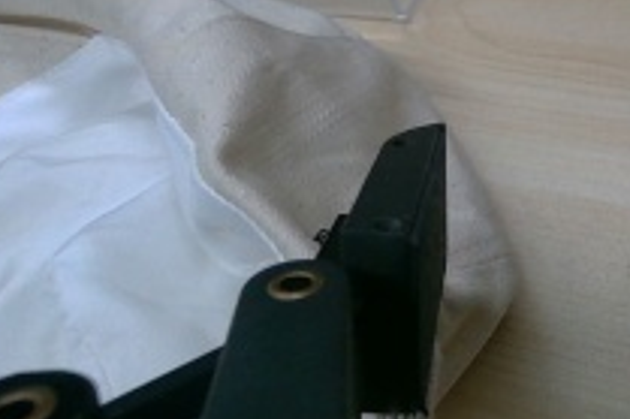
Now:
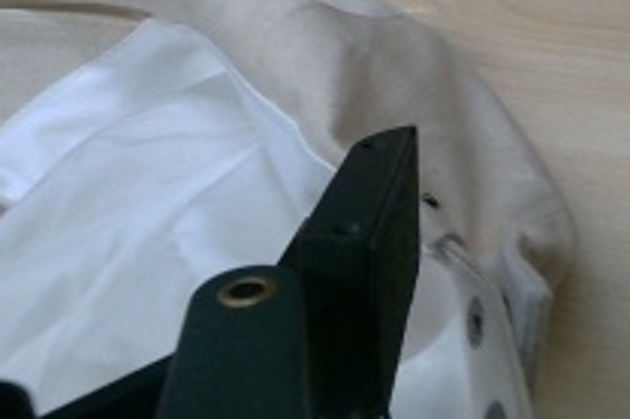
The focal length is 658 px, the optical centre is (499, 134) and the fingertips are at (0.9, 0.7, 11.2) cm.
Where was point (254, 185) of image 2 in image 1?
[157, 213]
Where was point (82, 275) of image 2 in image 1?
out of view
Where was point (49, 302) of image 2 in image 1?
out of view
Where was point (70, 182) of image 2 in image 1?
out of view
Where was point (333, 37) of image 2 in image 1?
[246, 51]
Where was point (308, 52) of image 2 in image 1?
[215, 66]
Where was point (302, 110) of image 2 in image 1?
[198, 128]
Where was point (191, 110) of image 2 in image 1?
[124, 131]
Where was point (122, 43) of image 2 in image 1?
[69, 60]
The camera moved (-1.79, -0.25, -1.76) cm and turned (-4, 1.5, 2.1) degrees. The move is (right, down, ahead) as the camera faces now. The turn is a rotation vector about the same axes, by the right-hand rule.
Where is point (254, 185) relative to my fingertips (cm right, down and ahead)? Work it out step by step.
In image 1: (157, 213)
Lens distortion: small
With the camera's turn undone = (157, 213) rotated by (4, -1.5, -2.1) degrees = (140, 180)
Shift in x = 140 − 254 = -114 px
Pixels from centre = 140 − 499 = -359 px
Depth = (focal length × move right − pixels from centre × move ahead) / shift = (658 × (-1.79) − (-359) × (-1.76)) / (-114) = (-1177.82 − 631.84) / (-114) = -1809.66 / (-114) = 15.9 cm
Right of the camera = (x − centre x) × depth / focal length = (254 − 499) × 15.9 / 658 = -5.9 cm
Down from the camera = (y − centre y) × depth / focal length = (185 − 134) × 15.9 / 658 = 1.2 cm
From the fingertips = (right, down, depth) − fingertips = (-5.9, 1.2, 15.9) − (0.9, 0.7, 11.2) = (-6.8, 0.5, 4.7) cm
Would the fingertips close on that exact spot? no
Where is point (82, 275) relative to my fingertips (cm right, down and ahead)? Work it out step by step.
In image 1: out of view, so can't triangulate
Depth ≈ 16.9 cm
Right of the camera = (x − centre x) × depth / focal length = (82 − 499) × 16.9 / 658 = -10.7 cm
Down from the camera = (y − centre y) × depth / focal length = (275 − 134) × 16.9 / 658 = 3.6 cm
From the fingertips = (right, down, depth) − fingertips = (-10.7, 3.6, 16.9) − (0.9, 0.7, 11.2) = (-11.6, 2.9, 5.7) cm
Would the fingertips close on that exact spot? no
